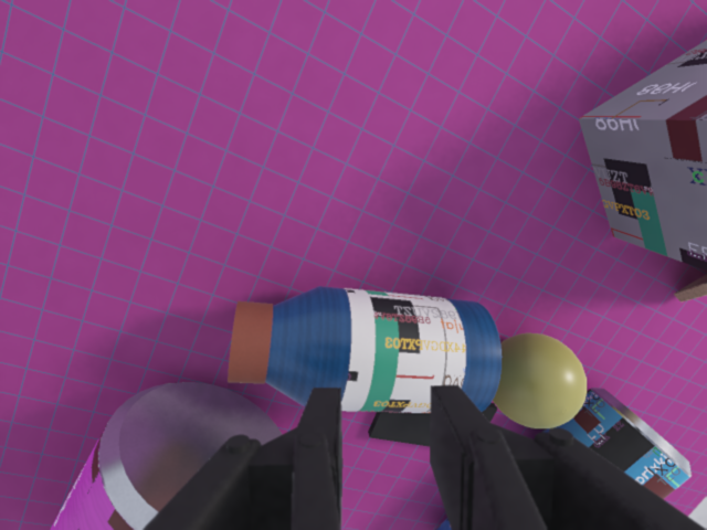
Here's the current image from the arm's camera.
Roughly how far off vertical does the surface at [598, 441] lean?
17°
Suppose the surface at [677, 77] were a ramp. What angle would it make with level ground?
90°
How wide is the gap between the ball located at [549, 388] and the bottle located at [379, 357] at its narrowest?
0.7in
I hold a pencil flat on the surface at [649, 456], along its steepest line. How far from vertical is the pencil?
53°
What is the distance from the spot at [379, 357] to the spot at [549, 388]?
3.1in
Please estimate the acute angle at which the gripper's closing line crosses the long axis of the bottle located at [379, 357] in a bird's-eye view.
11°
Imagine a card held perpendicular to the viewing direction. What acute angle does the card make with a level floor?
23°
